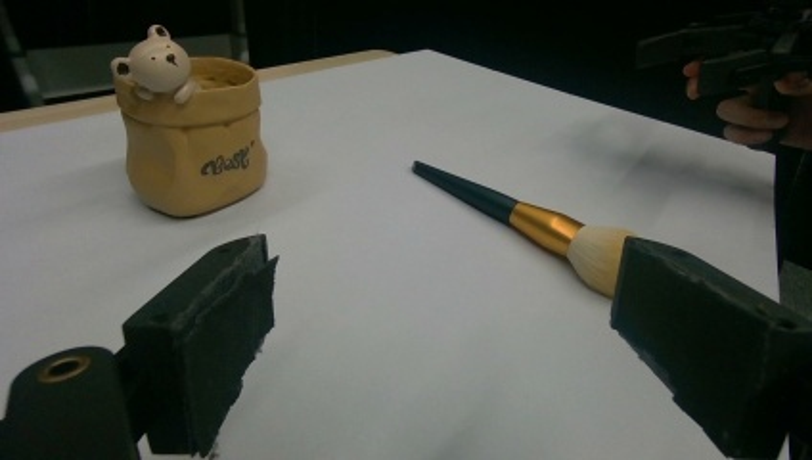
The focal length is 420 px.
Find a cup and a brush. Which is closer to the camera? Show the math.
Cup: pixel (194, 135), depth ≈ 23.0 cm
Brush: pixel (521, 219), depth ≈ 27.7 cm
Comparison: 23.0 < 27.7
Closer: cup
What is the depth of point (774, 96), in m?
0.35
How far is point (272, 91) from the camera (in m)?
0.45
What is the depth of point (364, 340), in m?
0.20
